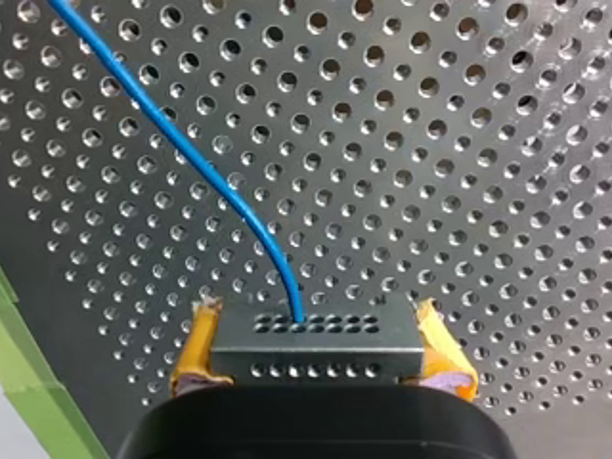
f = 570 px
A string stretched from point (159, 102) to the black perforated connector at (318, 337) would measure 20 cm.
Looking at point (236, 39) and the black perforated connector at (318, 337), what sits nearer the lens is the black perforated connector at (318, 337).
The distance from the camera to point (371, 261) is 31 cm.
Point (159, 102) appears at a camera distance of 27 cm.
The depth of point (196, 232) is 31 cm.
